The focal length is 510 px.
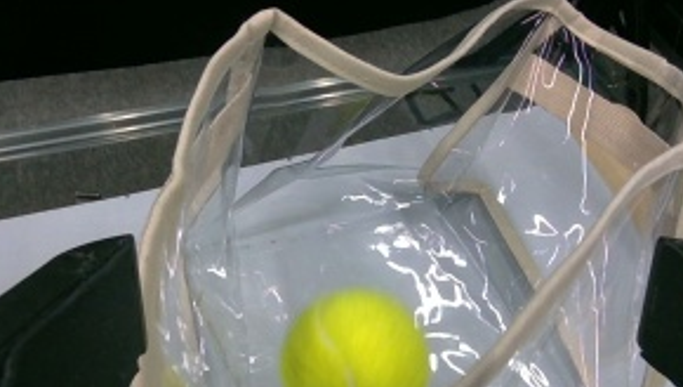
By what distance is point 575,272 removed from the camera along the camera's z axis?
0.153 metres

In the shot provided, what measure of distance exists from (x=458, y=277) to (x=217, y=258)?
0.173 metres

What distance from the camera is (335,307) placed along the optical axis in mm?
306

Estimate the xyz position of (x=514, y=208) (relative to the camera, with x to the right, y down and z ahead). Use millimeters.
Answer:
(137, 12, 402)

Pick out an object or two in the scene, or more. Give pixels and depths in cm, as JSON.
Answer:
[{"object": "tennis ball", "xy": [356, 366], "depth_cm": 27.9}]

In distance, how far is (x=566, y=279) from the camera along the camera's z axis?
0.490 ft

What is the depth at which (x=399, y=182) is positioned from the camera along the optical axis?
1.310ft

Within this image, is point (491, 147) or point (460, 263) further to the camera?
point (491, 147)

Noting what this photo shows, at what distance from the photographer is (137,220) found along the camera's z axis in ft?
1.230

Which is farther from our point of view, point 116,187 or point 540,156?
point 116,187

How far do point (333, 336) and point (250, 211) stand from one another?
13.2cm

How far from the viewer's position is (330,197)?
0.394 m

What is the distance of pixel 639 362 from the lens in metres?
0.337

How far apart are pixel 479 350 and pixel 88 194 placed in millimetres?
1021

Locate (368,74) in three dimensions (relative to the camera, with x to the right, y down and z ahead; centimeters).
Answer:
(1.2, -5.1, 22.2)

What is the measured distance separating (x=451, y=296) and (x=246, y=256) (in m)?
0.149

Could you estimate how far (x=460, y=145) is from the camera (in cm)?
36.0

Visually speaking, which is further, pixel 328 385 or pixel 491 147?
pixel 491 147
